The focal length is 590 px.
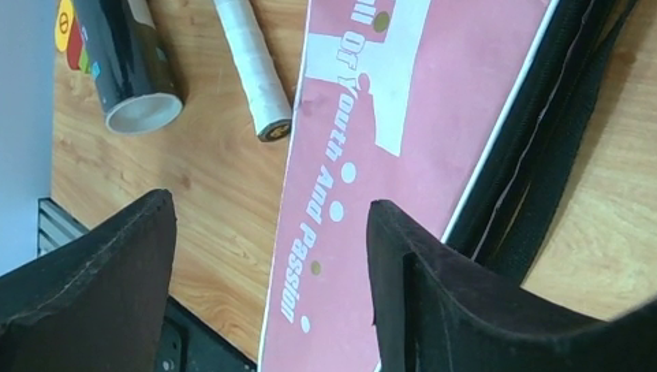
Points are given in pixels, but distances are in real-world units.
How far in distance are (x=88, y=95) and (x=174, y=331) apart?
0.299 m

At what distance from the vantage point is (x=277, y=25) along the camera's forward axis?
0.409 m

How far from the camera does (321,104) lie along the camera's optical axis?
1.179 feet

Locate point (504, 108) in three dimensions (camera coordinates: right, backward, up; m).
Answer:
(0.077, -0.260, 0.034)

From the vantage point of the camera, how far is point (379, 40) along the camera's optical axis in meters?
0.310

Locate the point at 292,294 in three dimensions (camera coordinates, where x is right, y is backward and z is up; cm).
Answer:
(-2.4, -39.2, -7.1)

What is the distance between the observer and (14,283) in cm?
8.7

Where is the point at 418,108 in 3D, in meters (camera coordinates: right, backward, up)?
(0.044, -0.290, 0.038)

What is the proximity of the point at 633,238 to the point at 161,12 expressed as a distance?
0.428 metres

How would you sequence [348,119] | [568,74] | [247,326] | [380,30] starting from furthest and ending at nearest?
[247,326] > [348,119] > [380,30] > [568,74]

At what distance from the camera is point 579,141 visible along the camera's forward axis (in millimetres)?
265

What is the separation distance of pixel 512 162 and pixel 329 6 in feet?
0.481

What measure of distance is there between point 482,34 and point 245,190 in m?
0.247

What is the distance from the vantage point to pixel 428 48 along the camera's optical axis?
0.285 metres

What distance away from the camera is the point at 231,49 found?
1.367 ft

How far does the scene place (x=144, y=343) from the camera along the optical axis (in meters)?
0.119

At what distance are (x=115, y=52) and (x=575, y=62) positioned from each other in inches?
14.35

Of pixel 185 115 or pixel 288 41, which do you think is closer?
pixel 288 41

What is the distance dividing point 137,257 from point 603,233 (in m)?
0.221

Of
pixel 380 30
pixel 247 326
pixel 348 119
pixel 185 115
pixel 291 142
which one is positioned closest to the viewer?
pixel 380 30

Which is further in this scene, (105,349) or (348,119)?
(348,119)

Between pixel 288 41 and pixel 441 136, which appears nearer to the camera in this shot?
pixel 441 136

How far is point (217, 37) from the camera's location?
1.524ft
